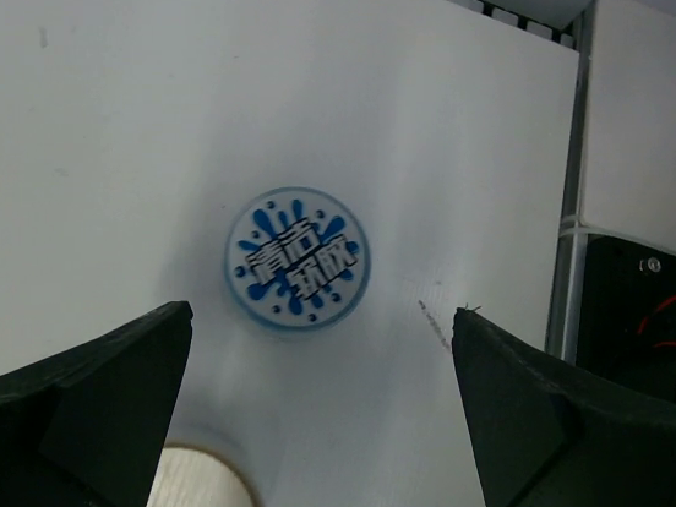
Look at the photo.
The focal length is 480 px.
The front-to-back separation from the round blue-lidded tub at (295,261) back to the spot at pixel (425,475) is 2.4 inches.
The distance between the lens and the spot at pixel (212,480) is 9.3 inches.
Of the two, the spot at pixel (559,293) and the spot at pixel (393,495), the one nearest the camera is the spot at pixel (393,495).
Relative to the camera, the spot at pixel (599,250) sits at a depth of 12.1 inches.
